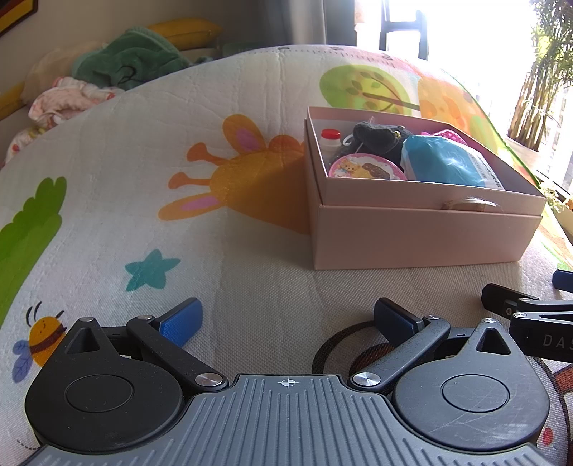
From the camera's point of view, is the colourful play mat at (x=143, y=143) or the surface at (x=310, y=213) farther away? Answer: colourful play mat at (x=143, y=143)
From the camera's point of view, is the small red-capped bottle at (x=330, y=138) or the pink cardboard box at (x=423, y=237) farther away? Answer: small red-capped bottle
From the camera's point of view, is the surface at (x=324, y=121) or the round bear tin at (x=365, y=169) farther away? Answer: surface at (x=324, y=121)
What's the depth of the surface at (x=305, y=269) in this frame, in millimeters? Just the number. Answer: 185
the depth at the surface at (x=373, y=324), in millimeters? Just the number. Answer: 147
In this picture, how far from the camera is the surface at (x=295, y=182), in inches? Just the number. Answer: 11.2
